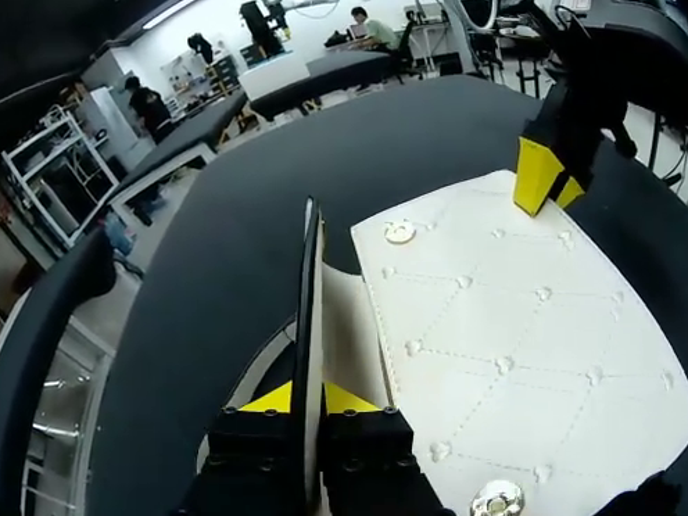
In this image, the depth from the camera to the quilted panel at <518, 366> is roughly 4 inches.
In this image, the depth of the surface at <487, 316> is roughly 5 inches.
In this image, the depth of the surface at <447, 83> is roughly 22 inches.
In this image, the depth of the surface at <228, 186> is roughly 19 inches.
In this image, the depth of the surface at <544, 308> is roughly 4 inches.
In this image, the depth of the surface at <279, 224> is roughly 13 inches.
